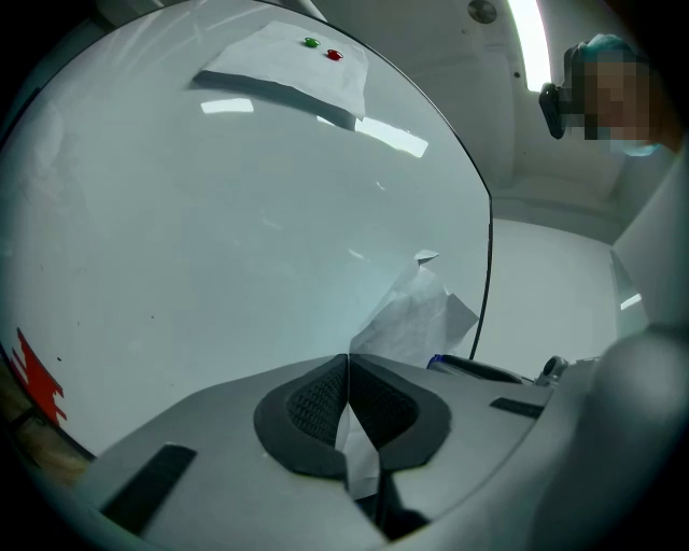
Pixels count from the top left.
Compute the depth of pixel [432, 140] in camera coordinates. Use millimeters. 245 mm
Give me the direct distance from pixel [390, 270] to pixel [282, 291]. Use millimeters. 107 mm
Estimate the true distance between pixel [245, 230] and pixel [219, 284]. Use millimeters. 42 mm
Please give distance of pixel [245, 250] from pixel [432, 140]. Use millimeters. 375 mm
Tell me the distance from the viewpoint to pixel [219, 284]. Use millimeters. 93 mm
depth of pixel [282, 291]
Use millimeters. 114 mm
